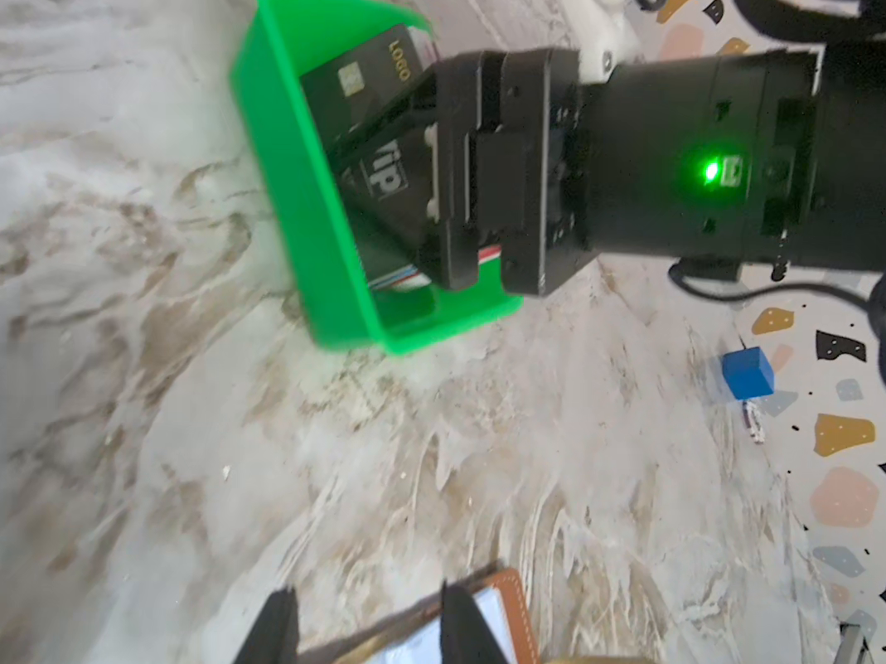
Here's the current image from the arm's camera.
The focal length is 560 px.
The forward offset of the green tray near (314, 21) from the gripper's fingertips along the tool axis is 17 centimetres.
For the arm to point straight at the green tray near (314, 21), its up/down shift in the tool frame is 8 centimetres up.
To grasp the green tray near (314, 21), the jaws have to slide left.
